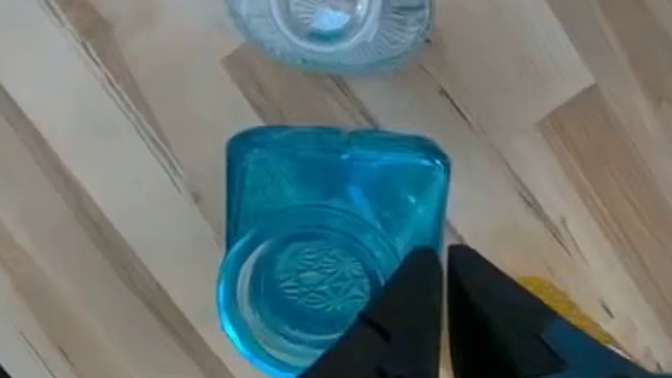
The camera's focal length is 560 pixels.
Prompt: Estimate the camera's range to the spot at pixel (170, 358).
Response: From where the picture was taken, the spot at pixel (170, 358) is about 29.0 cm away.

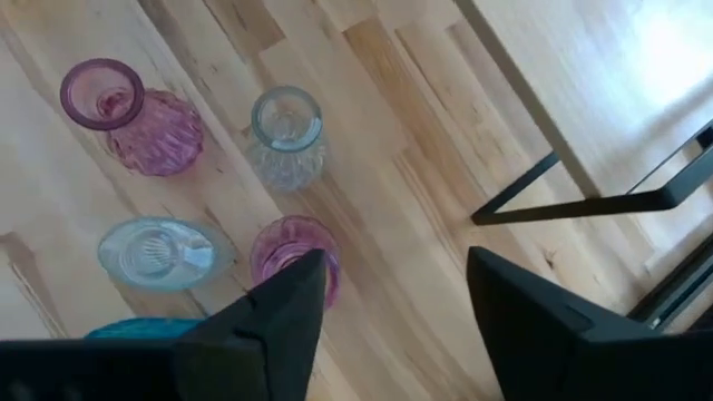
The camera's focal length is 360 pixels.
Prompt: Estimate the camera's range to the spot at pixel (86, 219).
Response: From where the picture was taken, the spot at pixel (86, 219) is about 27.1 cm away.

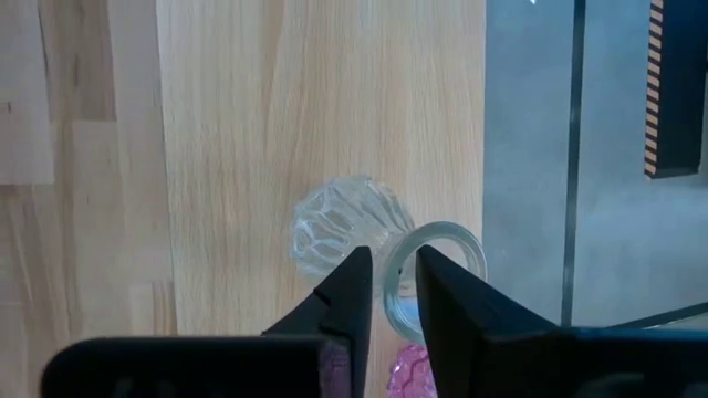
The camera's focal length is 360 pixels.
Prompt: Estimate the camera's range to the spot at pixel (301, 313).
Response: From where the picture was taken, the spot at pixel (301, 313) is about 6.6 cm away.

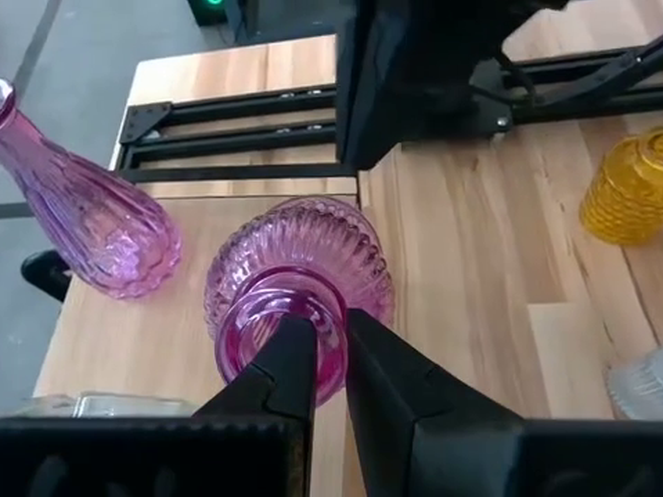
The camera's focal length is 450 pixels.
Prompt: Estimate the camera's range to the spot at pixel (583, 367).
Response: From where the picture was taken, the spot at pixel (583, 367) is about 37.9 cm away.

